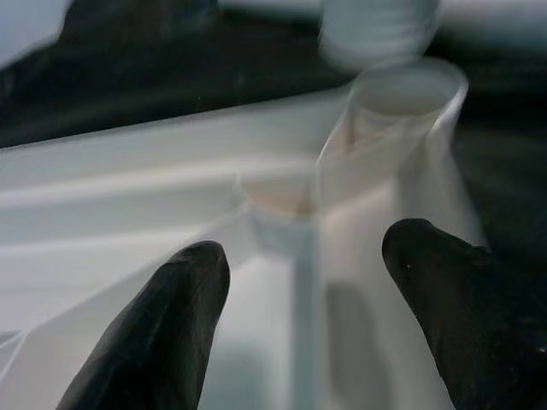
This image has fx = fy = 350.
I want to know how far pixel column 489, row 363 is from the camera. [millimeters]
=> Close to 61 mm.
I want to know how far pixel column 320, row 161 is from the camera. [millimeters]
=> Close to 175 mm.
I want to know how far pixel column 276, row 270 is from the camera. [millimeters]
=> Close to 156 mm.
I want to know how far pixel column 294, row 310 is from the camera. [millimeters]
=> Close to 141 mm.
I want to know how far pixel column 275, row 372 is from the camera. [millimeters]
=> Close to 127 mm.
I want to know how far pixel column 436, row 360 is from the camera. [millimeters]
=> Close to 78 mm.
